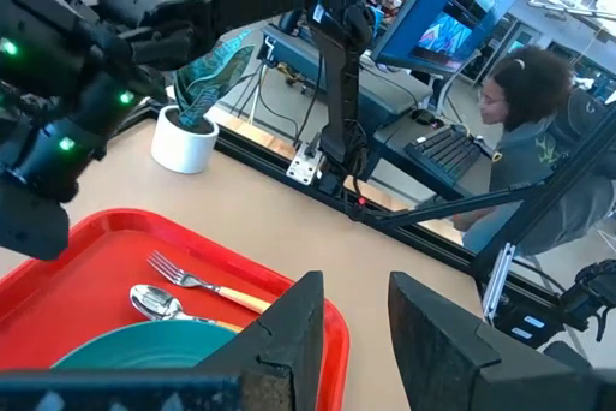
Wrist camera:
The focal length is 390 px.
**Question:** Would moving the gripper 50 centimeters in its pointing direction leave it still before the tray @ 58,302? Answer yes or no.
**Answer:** No.

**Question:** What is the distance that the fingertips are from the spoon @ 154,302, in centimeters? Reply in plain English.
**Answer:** The gap between the jaw tips and the spoon @ 154,302 is about 41.4 centimeters.

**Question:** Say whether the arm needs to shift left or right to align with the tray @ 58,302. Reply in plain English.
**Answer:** In the photo, the tray @ 58,302 is found to the left of the gripper.

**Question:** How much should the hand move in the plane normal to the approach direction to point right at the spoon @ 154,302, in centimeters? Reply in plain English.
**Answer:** The sideways and vertical offset from the gripper's axis to the spoon @ 154,302 is 20.9 centimeters left and 19.1 centimeters down.

